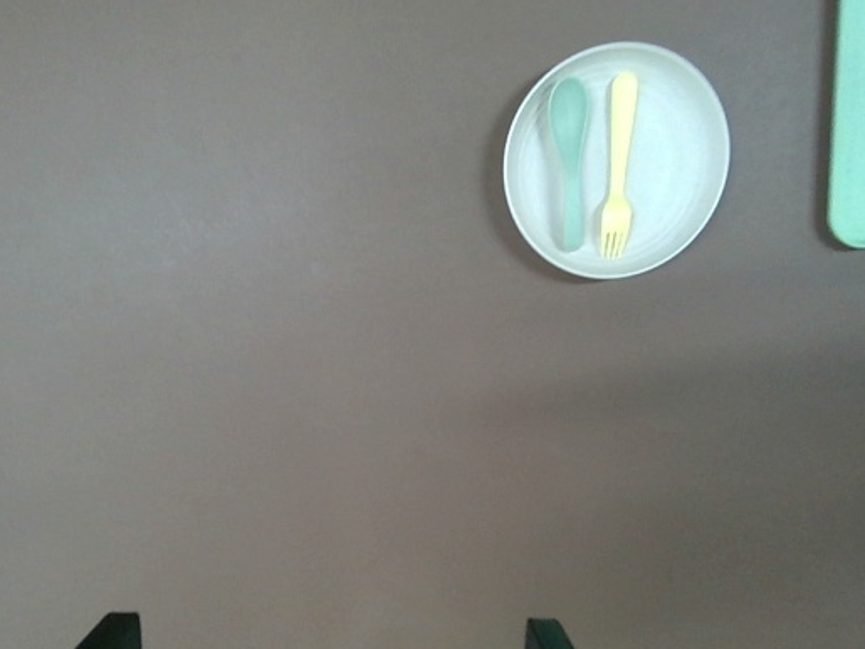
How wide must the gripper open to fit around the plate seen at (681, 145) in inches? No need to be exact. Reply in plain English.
I'd say 8 inches.
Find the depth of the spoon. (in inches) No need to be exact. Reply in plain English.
It's about 23 inches away.
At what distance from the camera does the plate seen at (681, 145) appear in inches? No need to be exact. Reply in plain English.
Somewhere near 23 inches.
